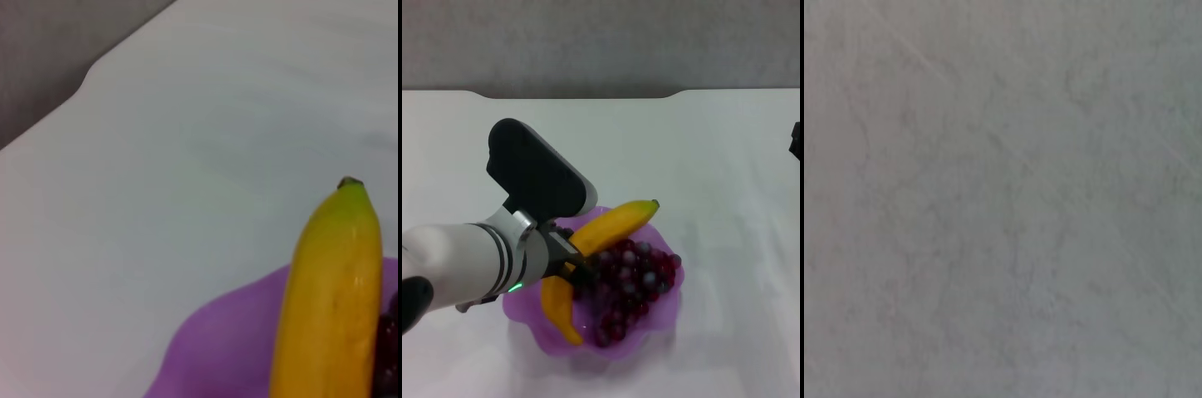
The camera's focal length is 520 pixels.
Depth reading at pixel <302, 152>? I'd say 39.3 cm.
Depth reading at pixel <256, 296>? I'd say 31.9 cm.
Depth reading at pixel <50, 201>? I'd say 42.3 cm.
Depth reading at pixel <256, 54>? I'd say 48.7 cm.
Depth reading at pixel <53, 77>? I'd say 51.2 cm.
Depth reading at pixel <26, 362>? I'd say 33.1 cm.
Say the depth of pixel <148, 269>. About 35.6 cm from the camera.
